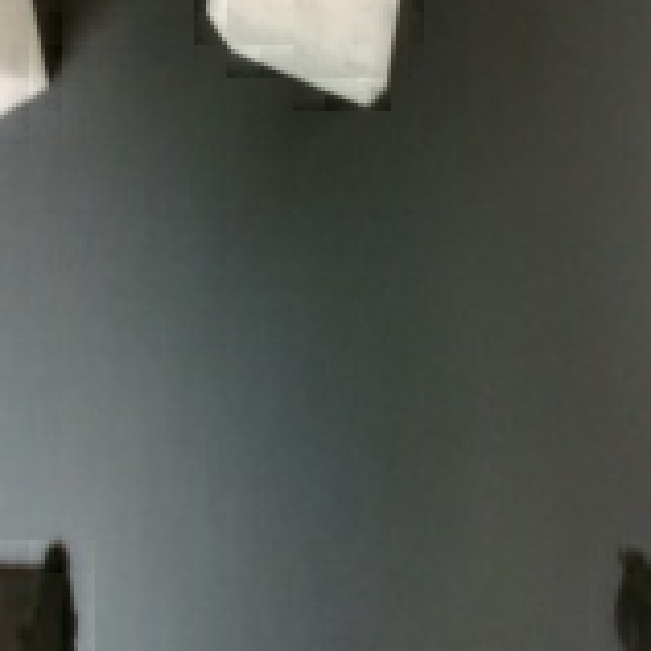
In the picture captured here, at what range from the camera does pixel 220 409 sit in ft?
0.46

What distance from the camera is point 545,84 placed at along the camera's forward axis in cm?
13.7

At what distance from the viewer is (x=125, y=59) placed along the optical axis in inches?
5.29

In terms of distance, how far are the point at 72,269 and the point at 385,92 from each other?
70mm

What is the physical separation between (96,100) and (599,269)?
0.354 feet

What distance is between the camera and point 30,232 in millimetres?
136

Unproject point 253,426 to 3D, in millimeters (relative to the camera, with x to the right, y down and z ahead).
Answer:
(-16, 12, 140)

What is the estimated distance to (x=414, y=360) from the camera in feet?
0.46

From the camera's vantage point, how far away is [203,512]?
141mm

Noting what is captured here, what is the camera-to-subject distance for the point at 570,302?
0.14 metres

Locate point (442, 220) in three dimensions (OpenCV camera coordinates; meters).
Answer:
(0.025, -0.013, 0.138)

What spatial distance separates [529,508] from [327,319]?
49mm

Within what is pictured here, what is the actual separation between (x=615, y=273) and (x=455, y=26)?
4.5cm

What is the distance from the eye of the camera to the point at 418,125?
13.7 centimetres

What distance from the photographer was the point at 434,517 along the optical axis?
143 mm

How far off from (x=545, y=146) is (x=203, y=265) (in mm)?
73

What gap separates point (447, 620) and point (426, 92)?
6.4cm

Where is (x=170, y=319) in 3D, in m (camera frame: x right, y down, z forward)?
(-0.033, -0.001, 0.138)
